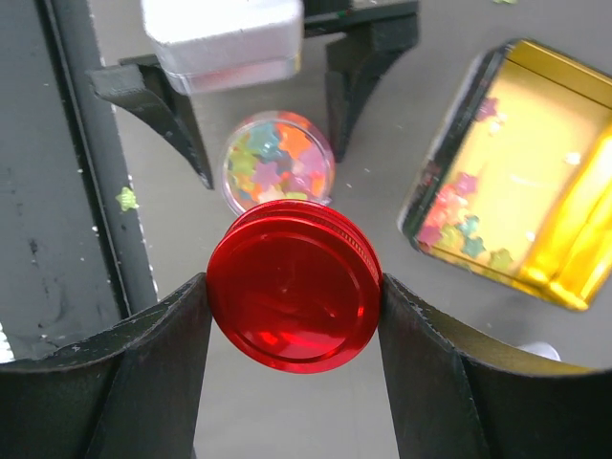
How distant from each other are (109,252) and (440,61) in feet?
1.138

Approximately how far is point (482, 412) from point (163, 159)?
0.322 m

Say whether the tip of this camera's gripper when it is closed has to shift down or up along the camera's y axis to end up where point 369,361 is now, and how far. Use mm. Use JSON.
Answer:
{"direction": "down", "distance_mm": 114}

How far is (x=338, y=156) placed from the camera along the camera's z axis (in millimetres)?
259

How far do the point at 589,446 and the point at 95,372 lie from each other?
7.0 centimetres

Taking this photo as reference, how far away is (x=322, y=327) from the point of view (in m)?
0.136

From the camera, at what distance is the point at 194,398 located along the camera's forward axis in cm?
11.5

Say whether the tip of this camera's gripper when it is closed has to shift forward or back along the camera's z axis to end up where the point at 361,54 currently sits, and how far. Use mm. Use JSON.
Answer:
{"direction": "forward", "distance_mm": 30}

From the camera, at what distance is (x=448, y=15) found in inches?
11.88

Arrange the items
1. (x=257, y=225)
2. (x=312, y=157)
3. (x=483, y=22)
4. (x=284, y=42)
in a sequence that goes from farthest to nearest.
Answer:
1. (x=483, y=22)
2. (x=312, y=157)
3. (x=257, y=225)
4. (x=284, y=42)

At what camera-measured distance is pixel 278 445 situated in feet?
1.364

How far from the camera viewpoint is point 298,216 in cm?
12.7

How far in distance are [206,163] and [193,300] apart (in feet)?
0.469

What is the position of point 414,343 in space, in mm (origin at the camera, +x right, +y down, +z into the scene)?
(29, 29, 99)

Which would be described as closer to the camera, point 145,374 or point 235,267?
point 145,374

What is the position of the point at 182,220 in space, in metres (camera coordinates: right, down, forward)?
(-0.114, -0.011, 0.343)

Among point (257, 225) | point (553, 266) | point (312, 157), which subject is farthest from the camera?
point (553, 266)

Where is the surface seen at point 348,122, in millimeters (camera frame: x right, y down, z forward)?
(26, -67, 229)

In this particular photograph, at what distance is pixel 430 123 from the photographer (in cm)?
32.5

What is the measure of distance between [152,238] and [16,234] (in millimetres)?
120

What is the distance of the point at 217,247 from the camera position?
131 mm

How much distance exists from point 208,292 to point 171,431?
4.9cm

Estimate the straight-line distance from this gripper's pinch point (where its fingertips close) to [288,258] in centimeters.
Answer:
2.3

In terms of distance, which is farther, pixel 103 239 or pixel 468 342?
pixel 103 239

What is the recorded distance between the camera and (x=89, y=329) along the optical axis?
367 millimetres

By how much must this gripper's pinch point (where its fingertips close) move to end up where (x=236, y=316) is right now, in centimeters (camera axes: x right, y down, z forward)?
(-2.2, 1.1, -1.0)
